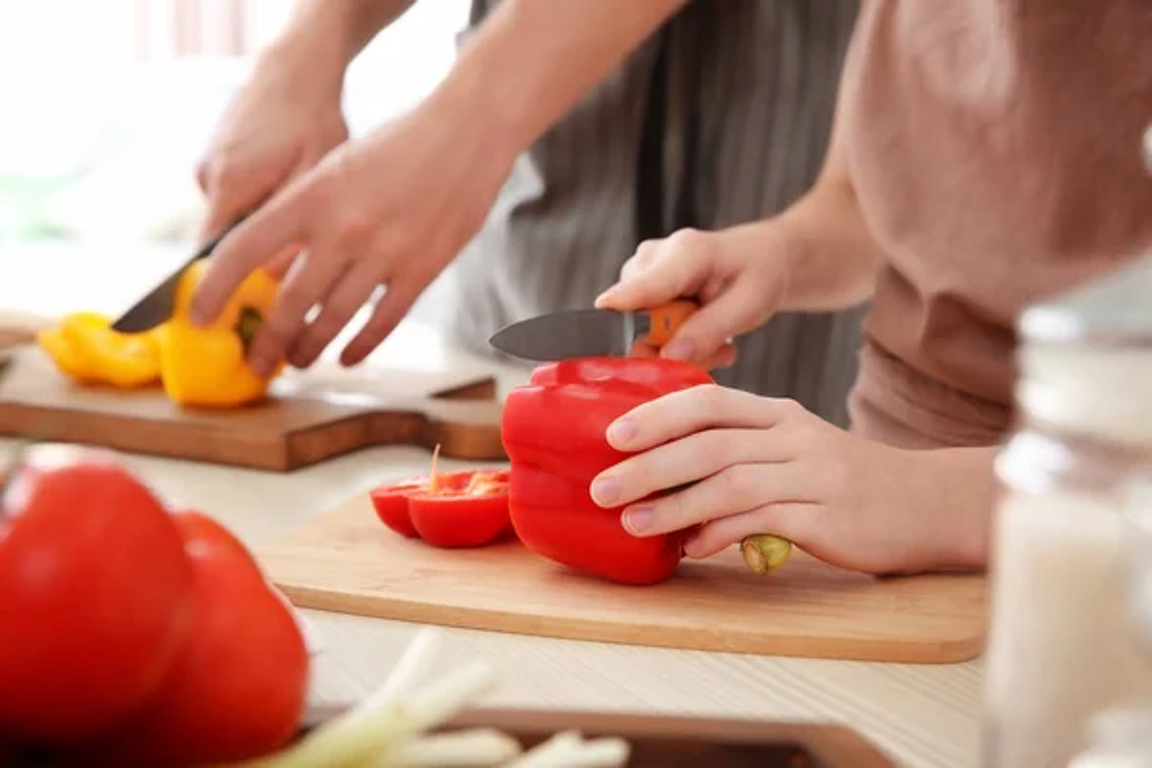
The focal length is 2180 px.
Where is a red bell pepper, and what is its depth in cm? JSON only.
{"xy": [578, 457], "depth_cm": 94.6}
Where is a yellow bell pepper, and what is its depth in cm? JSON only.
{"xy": [216, 344], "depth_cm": 128.5}
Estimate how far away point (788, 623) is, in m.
0.901
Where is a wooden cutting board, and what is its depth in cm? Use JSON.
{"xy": [626, 611], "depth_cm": 91.1}
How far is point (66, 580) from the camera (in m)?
0.625
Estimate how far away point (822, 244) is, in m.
1.278
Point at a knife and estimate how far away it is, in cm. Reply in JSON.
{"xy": [592, 333], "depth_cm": 104.2}
